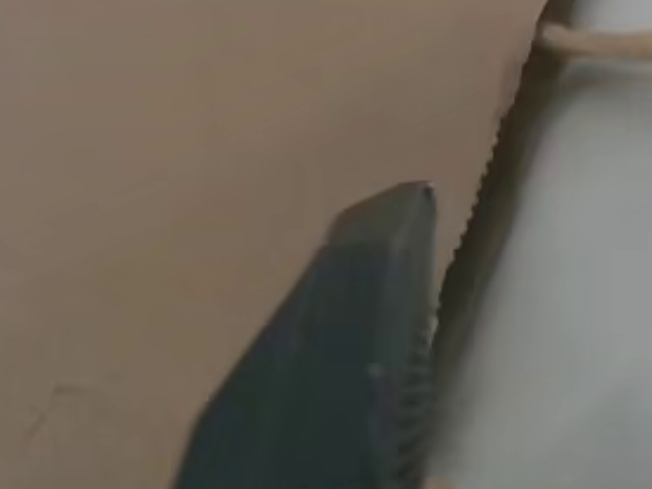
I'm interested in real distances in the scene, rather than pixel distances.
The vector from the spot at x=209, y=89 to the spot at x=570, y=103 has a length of 6.3 centimetres.
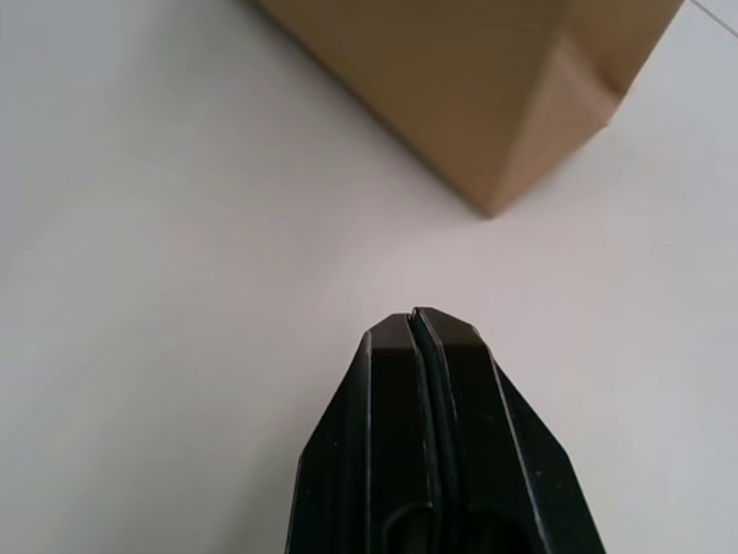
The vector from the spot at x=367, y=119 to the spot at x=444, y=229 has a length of 5.1 centimetres.
